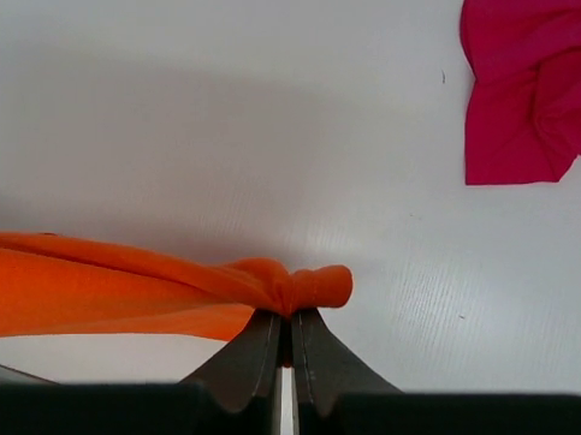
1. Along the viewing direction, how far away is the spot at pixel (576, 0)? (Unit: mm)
About 427 mm
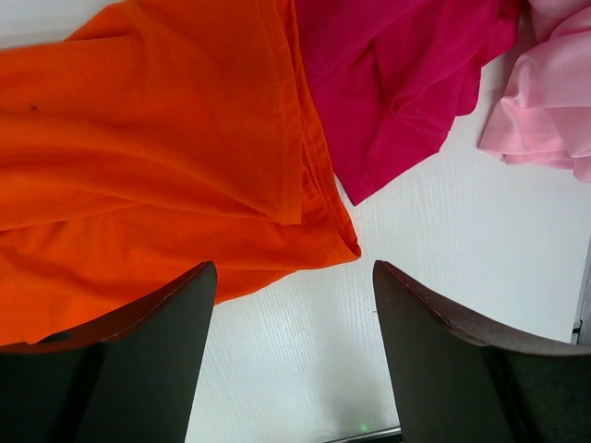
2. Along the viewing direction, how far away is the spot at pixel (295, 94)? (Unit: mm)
About 246 mm
